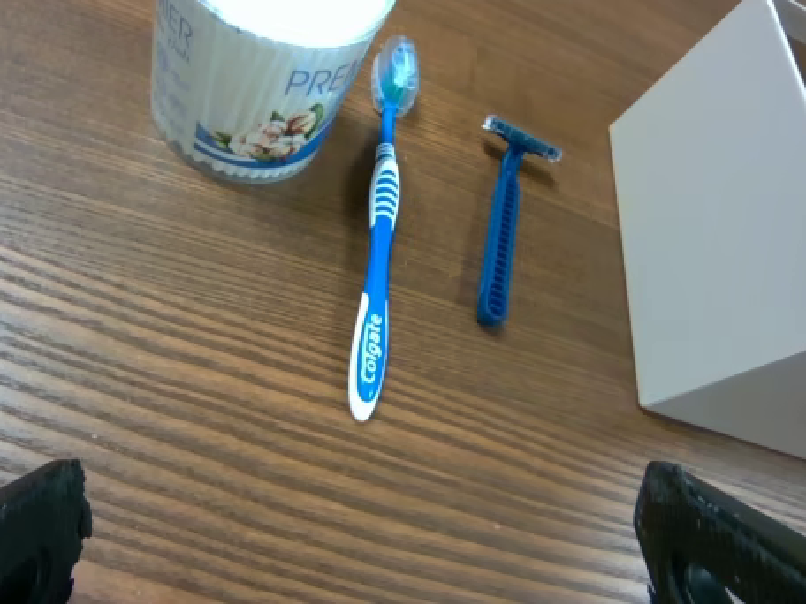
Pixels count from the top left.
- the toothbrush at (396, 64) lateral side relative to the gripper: right
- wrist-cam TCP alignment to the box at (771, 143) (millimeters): right by 168; up by 23
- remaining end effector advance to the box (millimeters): 166
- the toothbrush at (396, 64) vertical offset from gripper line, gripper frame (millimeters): up by 48
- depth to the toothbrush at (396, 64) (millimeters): 272
